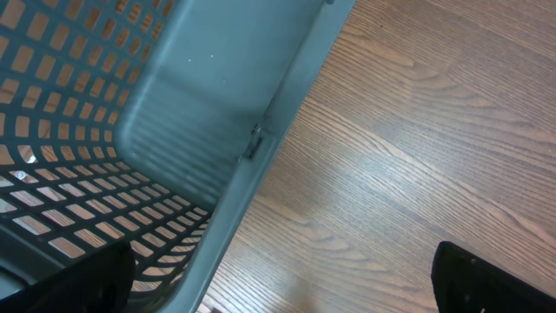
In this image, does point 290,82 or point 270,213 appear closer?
point 290,82

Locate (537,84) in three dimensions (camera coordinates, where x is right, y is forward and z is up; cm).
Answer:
(36.5, 39.6, 10.3)

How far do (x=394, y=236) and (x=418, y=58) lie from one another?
0.869ft

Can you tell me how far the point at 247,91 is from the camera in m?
0.442

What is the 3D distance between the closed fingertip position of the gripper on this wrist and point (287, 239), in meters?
0.350

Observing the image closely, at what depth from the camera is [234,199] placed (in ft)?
0.490

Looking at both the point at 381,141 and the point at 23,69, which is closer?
the point at 23,69

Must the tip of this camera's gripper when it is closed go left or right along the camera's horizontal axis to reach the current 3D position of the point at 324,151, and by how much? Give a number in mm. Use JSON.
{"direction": "right", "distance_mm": 69}

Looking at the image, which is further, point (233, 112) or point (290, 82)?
point (233, 112)

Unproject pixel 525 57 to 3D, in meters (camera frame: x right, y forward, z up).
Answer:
(0.351, 0.399, 0.143)

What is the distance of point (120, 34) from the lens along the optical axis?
0.382 m

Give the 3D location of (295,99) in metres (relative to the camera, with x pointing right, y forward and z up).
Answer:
(0.009, 0.154, 0.032)

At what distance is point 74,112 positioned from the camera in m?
0.369

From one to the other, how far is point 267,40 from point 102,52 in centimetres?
22.9

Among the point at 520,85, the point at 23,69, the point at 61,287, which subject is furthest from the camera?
the point at 520,85

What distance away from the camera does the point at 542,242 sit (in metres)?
0.389

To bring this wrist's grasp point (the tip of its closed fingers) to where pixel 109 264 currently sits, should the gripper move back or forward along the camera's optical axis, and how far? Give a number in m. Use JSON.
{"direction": "back", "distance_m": 0.019}

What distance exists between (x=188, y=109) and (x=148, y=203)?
16.5 cm

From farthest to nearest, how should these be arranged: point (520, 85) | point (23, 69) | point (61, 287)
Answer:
1. point (520, 85)
2. point (23, 69)
3. point (61, 287)

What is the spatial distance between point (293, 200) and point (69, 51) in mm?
344

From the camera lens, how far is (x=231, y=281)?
443 millimetres

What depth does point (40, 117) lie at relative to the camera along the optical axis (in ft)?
1.087

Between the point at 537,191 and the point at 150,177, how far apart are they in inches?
22.51

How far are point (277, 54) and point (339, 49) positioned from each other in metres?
0.095

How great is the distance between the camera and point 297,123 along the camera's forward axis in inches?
17.13

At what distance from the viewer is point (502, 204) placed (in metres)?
0.396

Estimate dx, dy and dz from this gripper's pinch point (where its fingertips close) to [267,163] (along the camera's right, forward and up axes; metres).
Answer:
(-0.006, 0.056, 0.030)
